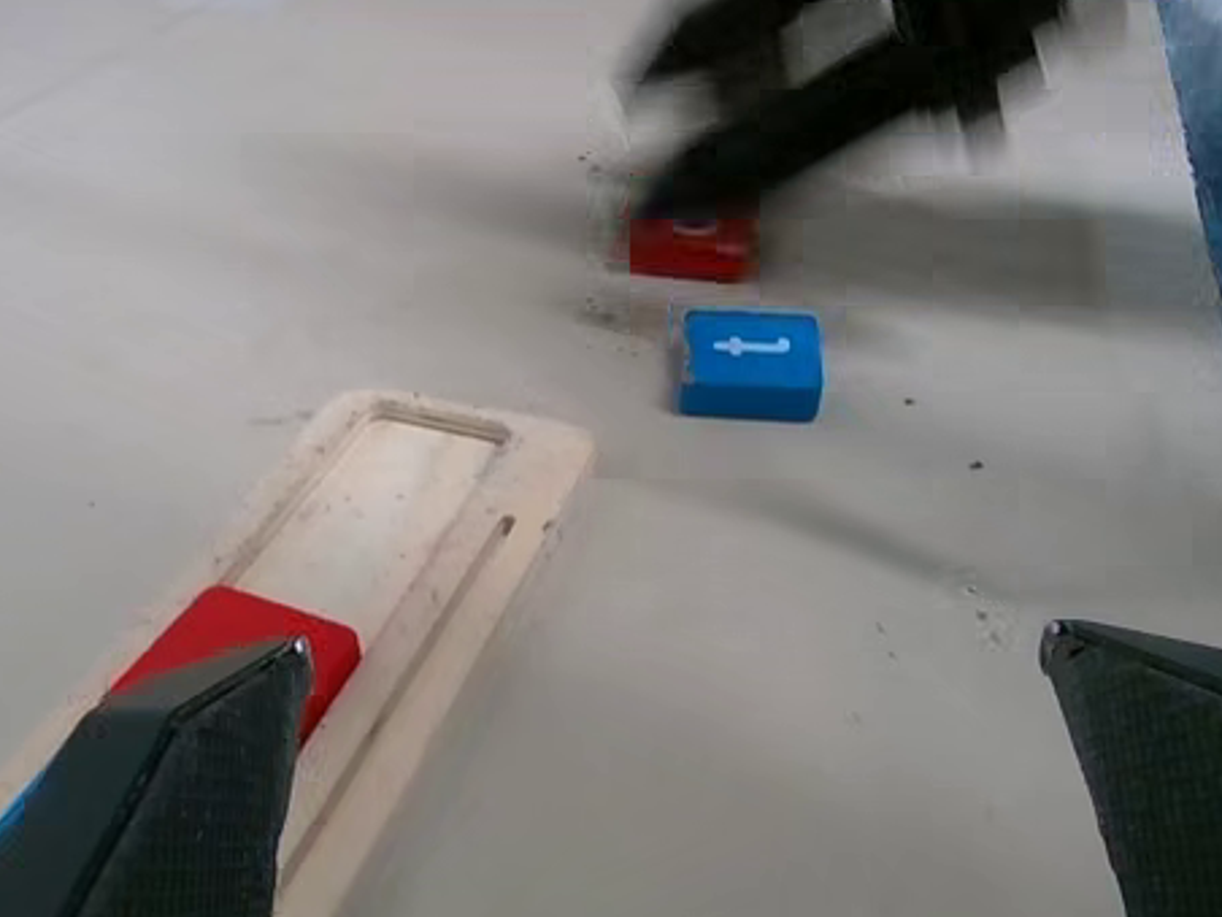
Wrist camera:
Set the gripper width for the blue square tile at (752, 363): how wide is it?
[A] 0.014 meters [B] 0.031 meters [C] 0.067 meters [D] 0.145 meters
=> B
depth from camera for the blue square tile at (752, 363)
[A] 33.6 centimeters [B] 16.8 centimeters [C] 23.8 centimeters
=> C
